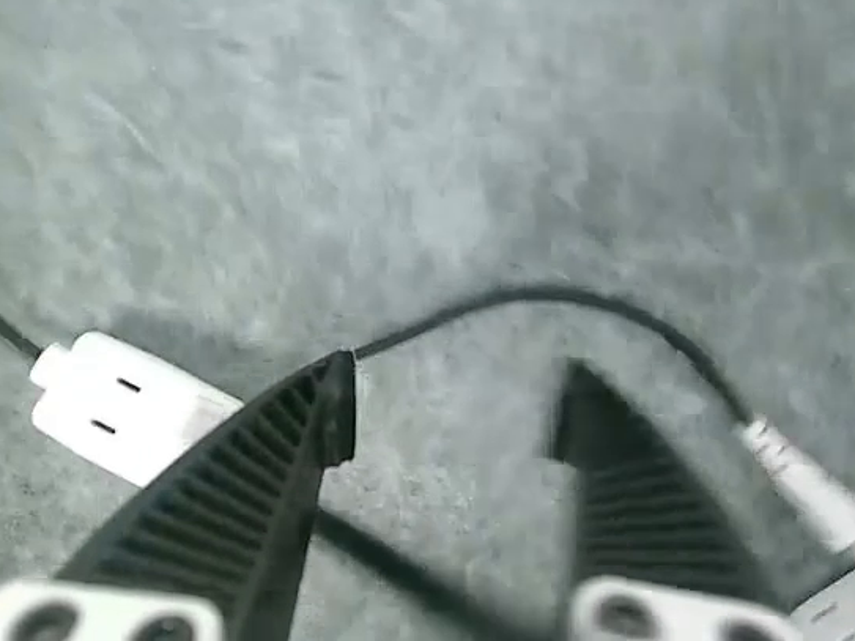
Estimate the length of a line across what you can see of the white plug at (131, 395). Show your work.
True span ≈ 3.6 cm
Edges: (96, 464), (152, 357)
Span in the image = sqrt((152 - 96)^2 + (464 - 357)^2) = 121 px
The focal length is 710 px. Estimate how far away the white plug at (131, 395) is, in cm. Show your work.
Distance = focal length * true span / span in the image = 710 * 3.6 / 121 = 21.1 cm
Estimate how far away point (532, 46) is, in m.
0.192
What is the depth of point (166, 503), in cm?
8.8
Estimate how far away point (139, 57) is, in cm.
19.0
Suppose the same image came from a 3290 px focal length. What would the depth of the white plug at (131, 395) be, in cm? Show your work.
Distance = focal length * true span / span in the image = 3290 * 3.6 / 121 = 97.9 cm
